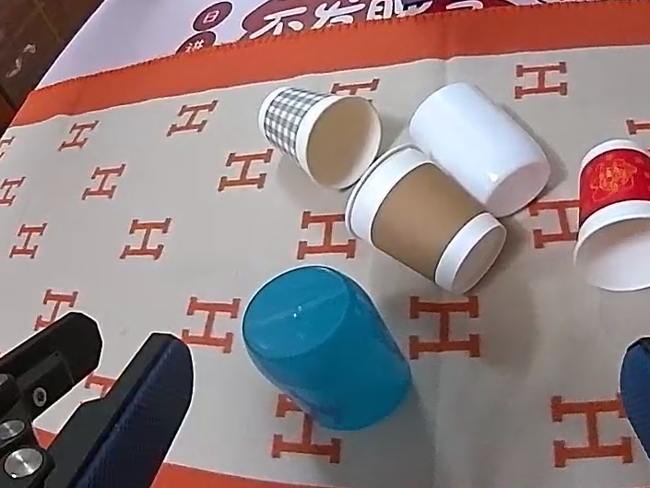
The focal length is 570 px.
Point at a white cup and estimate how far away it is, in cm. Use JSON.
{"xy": [480, 146], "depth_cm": 38.4}
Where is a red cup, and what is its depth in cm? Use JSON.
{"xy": [625, 213], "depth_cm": 30.7}
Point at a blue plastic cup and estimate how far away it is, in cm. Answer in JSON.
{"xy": [325, 350], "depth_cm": 26.4}
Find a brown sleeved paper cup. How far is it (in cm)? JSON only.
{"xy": [425, 217], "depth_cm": 35.1}
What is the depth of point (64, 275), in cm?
46.7
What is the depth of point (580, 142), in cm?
43.7
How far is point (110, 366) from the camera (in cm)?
39.5
